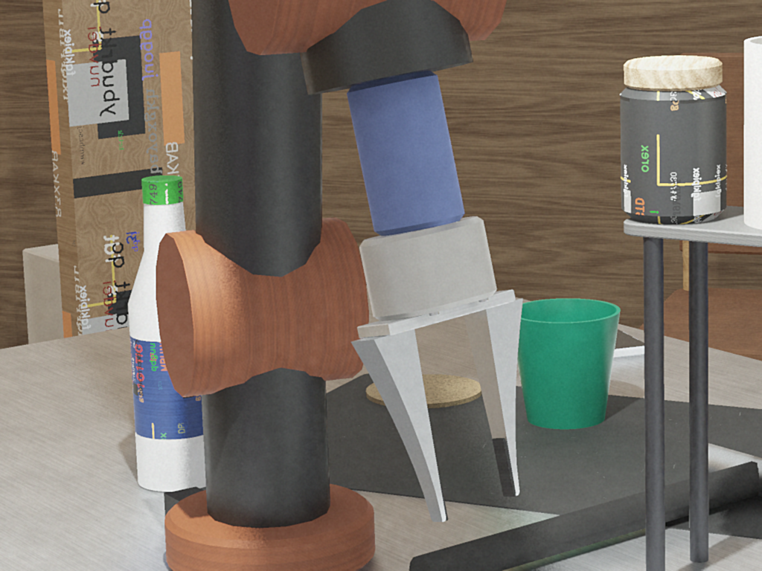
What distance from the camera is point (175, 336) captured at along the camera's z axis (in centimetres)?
148.6

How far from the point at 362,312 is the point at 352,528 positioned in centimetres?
14.5

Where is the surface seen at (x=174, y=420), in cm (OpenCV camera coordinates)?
(-15.3, 10.0, 167.9)

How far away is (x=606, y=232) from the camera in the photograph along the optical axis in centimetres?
486.8

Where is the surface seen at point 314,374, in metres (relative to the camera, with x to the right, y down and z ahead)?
(-0.044, 0.058, 1.484)

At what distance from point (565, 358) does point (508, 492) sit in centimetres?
65.9

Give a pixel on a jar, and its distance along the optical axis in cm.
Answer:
(673,140), 138.0 cm

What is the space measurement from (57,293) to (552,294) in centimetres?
111.3

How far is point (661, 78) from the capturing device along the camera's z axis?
137.6 cm

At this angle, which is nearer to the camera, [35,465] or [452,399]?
[35,465]

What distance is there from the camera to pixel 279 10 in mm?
1062

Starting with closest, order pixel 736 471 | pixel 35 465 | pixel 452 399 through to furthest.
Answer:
1. pixel 736 471
2. pixel 35 465
3. pixel 452 399

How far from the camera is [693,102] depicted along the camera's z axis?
1376 millimetres

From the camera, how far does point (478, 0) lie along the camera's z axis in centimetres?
109.4

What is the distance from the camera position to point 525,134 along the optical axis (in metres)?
4.88

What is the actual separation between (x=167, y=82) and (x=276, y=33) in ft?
7.49

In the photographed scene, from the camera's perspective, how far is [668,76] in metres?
1.38

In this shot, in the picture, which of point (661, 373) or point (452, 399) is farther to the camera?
point (452, 399)
